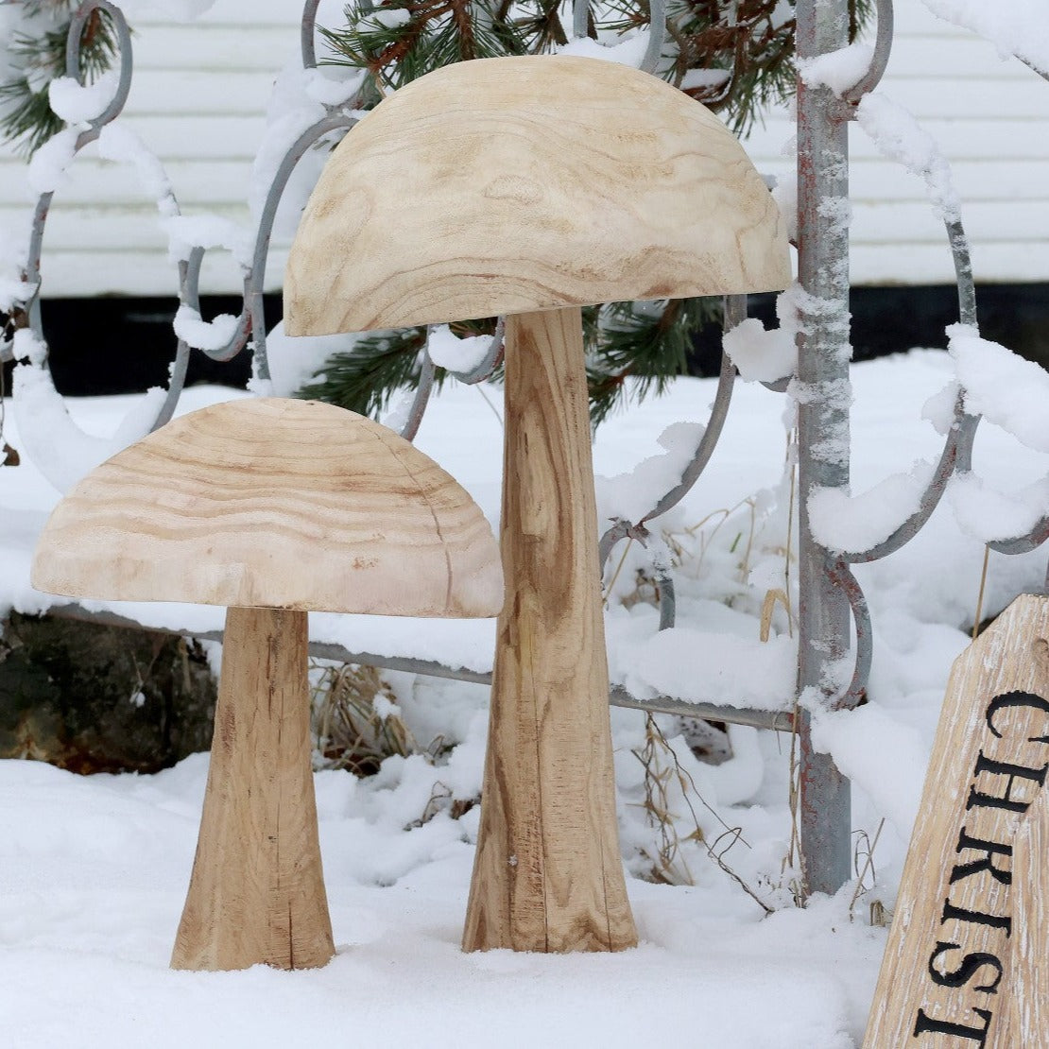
How wide is the tall wooden mushroom @ (536,257), so I know how far to open the claw in centimetres? No need to be exact. Answer: Somewhere near 26 cm.
What is the length of the tall wooden mushroom @ (536,257) at its widest or tallest, whichever is longer in centimetres? No need to be exact. Answer: Best guess, 46 cm.
Check the length of the mushroom cap @ (527,202). I need it in centimetres. No need to be exact. Answer: Around 23 cm, longest side.
Give me the depth of the metal horizontal bar @ (461,676). I need it in centimetres. No need to be exact. Answer: It's about 143 cm away.
